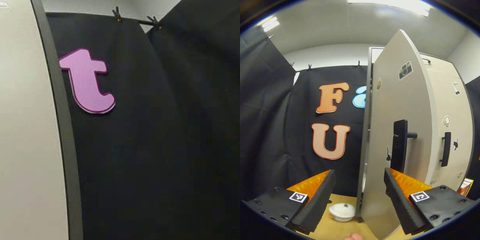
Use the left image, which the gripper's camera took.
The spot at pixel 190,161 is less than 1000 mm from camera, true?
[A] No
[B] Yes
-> [B]
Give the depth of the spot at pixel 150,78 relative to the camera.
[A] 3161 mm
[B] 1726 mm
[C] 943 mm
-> [C]
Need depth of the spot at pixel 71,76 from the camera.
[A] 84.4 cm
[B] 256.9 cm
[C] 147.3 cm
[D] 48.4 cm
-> [A]
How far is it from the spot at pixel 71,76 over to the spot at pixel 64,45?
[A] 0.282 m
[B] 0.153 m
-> [B]
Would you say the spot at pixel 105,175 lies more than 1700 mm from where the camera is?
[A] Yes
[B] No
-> [B]
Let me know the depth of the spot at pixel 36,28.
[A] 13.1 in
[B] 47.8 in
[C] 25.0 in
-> [A]
